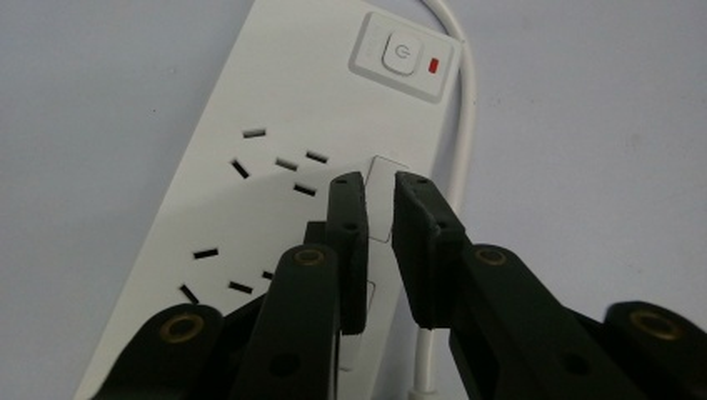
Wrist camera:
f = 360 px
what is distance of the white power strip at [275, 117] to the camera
about 5.1 inches
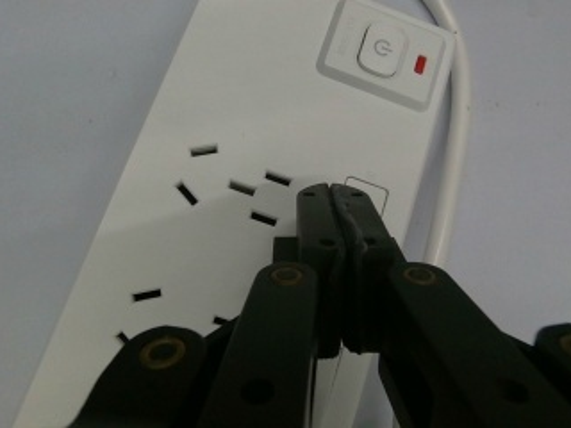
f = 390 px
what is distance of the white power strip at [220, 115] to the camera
about 4.6 inches
